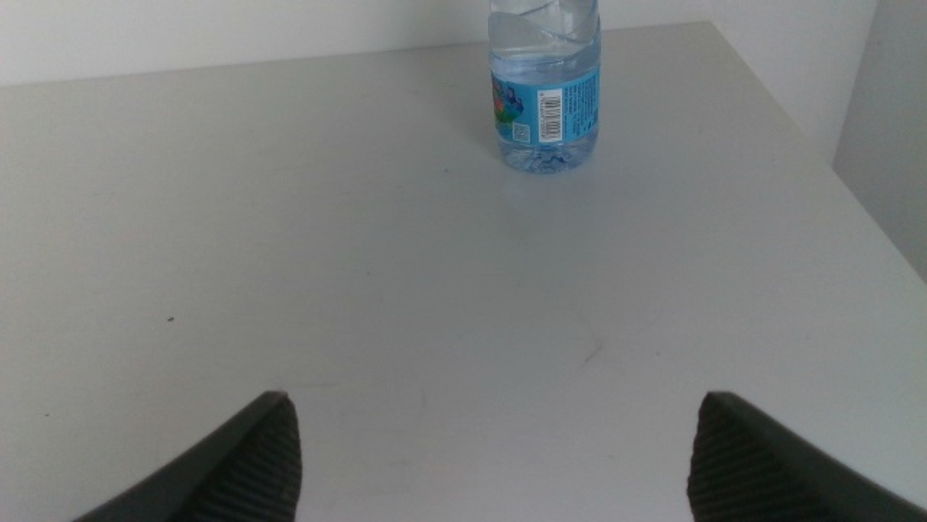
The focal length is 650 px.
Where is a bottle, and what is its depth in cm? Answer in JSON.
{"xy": [545, 35], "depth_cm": 36.0}
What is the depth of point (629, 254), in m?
0.35
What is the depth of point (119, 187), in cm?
45.8
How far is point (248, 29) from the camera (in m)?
0.60
